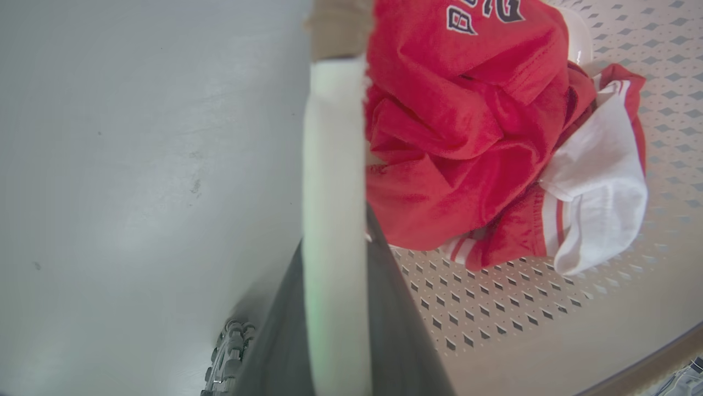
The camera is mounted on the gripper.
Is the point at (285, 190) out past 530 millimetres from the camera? no
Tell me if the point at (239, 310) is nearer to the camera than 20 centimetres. no
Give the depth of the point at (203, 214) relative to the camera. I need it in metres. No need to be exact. Estimated at 0.35 metres.
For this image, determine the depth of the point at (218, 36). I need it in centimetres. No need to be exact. Its depth is about 28 centimetres.
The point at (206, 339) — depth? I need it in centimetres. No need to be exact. I'd estimate 44 centimetres.
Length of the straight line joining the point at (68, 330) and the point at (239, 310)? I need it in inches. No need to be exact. Somewhere around 10 inches.
